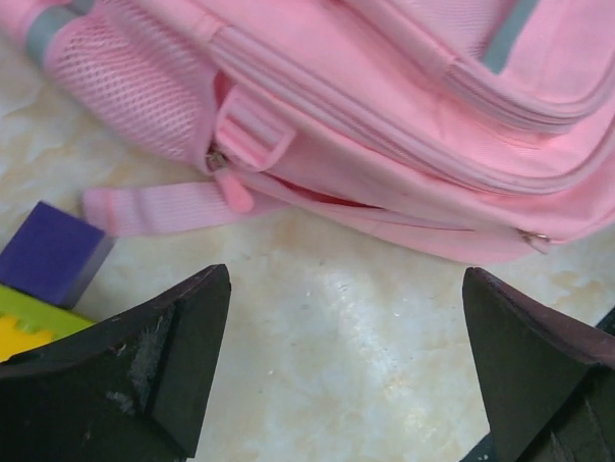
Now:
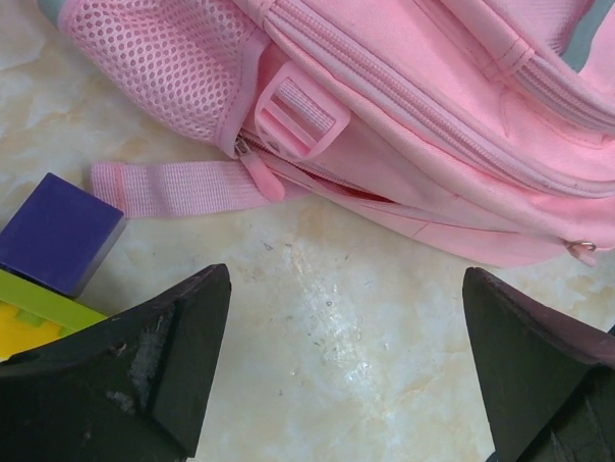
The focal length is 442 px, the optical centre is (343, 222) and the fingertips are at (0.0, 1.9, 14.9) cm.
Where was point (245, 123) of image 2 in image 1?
[212, 141]
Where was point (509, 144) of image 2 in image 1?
[445, 146]
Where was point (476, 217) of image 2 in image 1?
[432, 216]
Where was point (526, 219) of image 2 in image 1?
[476, 215]
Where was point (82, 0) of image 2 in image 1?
[62, 44]
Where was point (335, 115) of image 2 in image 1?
[283, 129]
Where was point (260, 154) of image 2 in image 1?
[234, 169]
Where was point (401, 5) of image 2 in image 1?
[335, 27]
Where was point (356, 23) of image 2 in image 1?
[291, 47]
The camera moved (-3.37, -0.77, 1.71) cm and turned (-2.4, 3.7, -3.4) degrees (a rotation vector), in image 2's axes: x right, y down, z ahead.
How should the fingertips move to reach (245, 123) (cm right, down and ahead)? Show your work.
Same point in image 1: (212, 141)
Lens distortion: small
Corrected for the turn = (212, 141) rotated by (2.4, -3.7, 3.4) degrees = (185, 111)
Disparity in x = 185 − 245 = -60 px
Pixels from centre = 185 − 343 = -158 px
Depth = (focal length × move right − pixels from centre × move ahead) / disparity = (442 × (-3.37) − (-158) × 1.71) / (-60) = (-1489.54 − (-270.18)) / (-60) = -1219.36 / (-60) = 20.3 cm
Right of the camera = (x − centre x) × depth / focal length = (245 − 343) × 20.3 / 442 = -4.5 cm
Down from the camera = (y − centre y) × depth / focal length = (123 − 222) × 20.3 / 442 = -4.5 cm
Offset = (right, down, depth) − fingertips = (-4.5, -4.5, 20.3) − (0.0, 1.9, 14.9) = (-4.5, -6.4, 5.4) cm
Between the fingers? no
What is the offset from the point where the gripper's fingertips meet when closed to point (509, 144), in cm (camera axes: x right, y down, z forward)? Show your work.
Same point in image 1: (445, 146)
Lens distortion: small
Corrected for the turn = (445, 146) rotated by (2.4, -3.7, 3.4) degrees = (421, 133)
Disparity in x = 421 − 509 = -88 px
Pixels from centre = 421 − 343 = 78 px
Depth = (focal length × move right − pixels from centre × move ahead) / disparity = (442 × (-3.37) − 78 × 1.71) / (-88) = (-1489.54 − 133.38) / (-88) = -1622.92 / (-88) = 18.4 cm
Right of the camera = (x − centre x) × depth / focal length = (509 − 343) × 18.4 / 442 = 6.9 cm
Down from the camera = (y − centre y) × depth / focal length = (144 − 222) × 18.4 / 442 = -3.2 cm
Offset = (right, down, depth) − fingertips = (6.9, -3.2, 18.4) − (0.0, 1.9, 14.9) = (6.9, -5.1, 3.5) cm
Between the fingers? no
